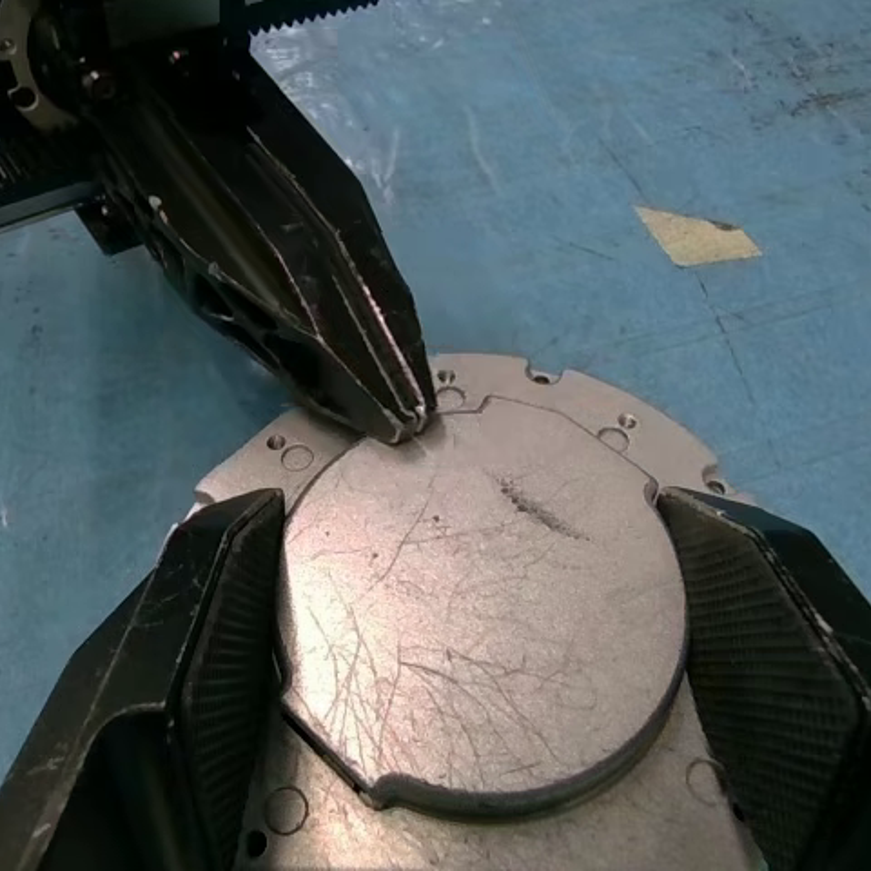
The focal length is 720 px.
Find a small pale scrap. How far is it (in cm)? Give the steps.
Location: (697, 236)
Edge pixels: (649, 233), (757, 256)
Size in the image = √((757 - 649)² + (256 - 233)²) = 110 px
Actual size ≈ 2.9 cm
Depth = focal length · actual size / size in the image = 720 · 2.9 / 110 = 19.0 cm
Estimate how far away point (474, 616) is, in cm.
8.8
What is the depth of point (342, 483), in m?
0.103
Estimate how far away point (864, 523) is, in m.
0.140
